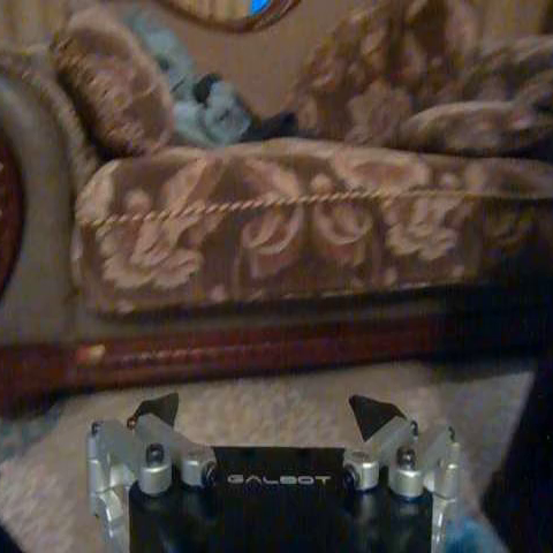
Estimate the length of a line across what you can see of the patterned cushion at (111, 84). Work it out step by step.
Actual span ≈ 20.3 cm
Edge pixels: (76, 104), (153, 61)
Span in pixels = √((153 − 76)² + (104 − 61)²) = 88 px
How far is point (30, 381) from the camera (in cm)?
83.1
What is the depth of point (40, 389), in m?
0.84
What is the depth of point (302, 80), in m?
1.35
